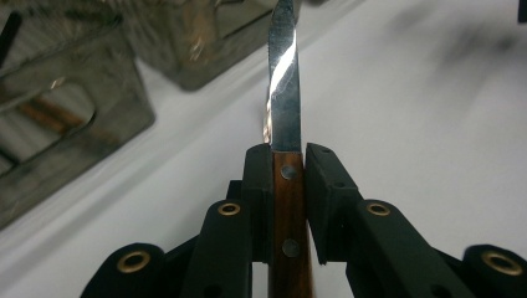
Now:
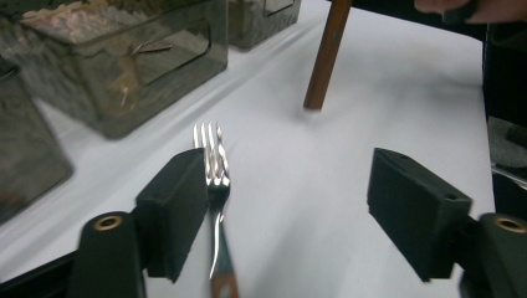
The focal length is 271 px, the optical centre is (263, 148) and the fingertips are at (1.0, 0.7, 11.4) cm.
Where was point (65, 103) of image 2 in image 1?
[146, 52]
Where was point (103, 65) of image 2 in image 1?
[188, 16]
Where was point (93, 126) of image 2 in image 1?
[171, 76]
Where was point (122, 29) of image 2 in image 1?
out of view
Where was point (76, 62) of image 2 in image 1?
[164, 12]
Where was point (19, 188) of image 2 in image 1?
[114, 130]
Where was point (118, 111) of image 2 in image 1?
[193, 63]
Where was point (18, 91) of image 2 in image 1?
[119, 39]
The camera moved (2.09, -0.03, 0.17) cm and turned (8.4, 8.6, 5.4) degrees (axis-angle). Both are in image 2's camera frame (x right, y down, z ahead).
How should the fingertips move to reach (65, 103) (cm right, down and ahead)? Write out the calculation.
Same point in image 1: (146, 52)
Lens distortion: small
Without the rotation = (146, 52) rotated by (-8.4, -8.6, -5.4) degrees = (93, 103)
Parallax in x = 93 - 65 = 28 px
Pixels from centre = 93 - 263 = -170 px
Depth = (focal length * move right - pixels from centre * move ahead) / parallax = (271 * 2.09 - (-170) * 0.17) / 28 = (566.39 - (-28.9)) / 28 = 595.29 / 28 = 21.3 cm
Right of the camera ≈ -15.8 cm
Down from the camera ≈ -3.6 cm
Offset = (right, down, depth) - fingertips = (-15.8, -3.6, 21.3) - (1.0, 0.7, 11.4) = (-16.8, -4.3, 9.9) cm
If I closed now, would that point be between the fingertips? no
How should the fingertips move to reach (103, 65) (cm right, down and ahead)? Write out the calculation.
Same point in image 1: (188, 16)
Lens distortion: small
Without the rotation = (188, 16) rotated by (-8.4, -8.6, -5.4) degrees = (137, 66)
Parallax in x = 137 - 103 = 34 px
Pixels from centre = 137 - 263 = -126 px
Depth = (focal length * move right - pixels from centre * move ahead) / parallax = (271 * 2.09 - (-126) * 0.17) / 34 = (566.39 - (-21.42)) / 34 = 587.81 / 34 = 17.3 cm
Right of the camera = (x - centre x) * depth / focal length = (103 - 263) * 17.3 / 271 = -10.2 cm
Down from the camera = (y - centre y) * depth / focal length = (65 - 148) * 17.3 / 271 = -5.3 cm
Offset = (right, down, depth) - fingertips = (-10.2, -5.3, 17.3) - (1.0, 0.7, 11.4) = (-11.2, -6.0, 5.9) cm
If I closed now, would that point be between the fingertips? no
